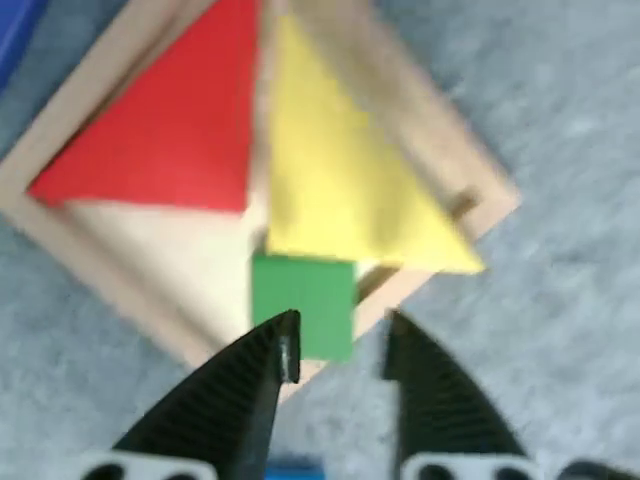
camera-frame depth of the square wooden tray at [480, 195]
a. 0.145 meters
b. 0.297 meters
a. 0.145 meters
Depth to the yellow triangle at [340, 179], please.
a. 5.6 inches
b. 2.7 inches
a. 5.6 inches
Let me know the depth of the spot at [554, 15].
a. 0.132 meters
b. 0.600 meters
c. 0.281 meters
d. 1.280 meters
a. 0.132 meters
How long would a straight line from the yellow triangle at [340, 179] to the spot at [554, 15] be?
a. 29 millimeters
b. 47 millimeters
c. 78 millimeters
c. 78 millimeters
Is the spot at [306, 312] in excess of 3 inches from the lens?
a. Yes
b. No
a. Yes
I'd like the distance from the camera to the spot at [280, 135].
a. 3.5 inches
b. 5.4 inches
b. 5.4 inches
